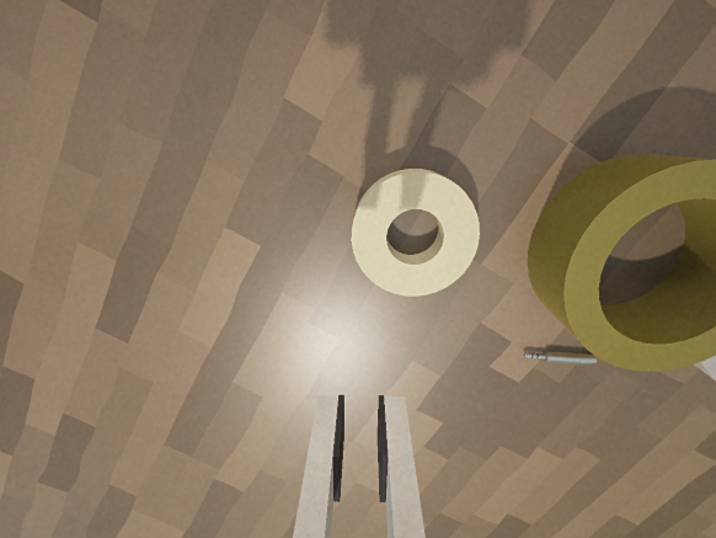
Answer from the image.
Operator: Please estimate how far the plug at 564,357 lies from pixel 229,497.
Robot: 28.1 cm
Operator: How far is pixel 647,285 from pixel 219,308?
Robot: 27.4 cm
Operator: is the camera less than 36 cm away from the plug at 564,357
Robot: yes
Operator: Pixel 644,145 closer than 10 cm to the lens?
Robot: no
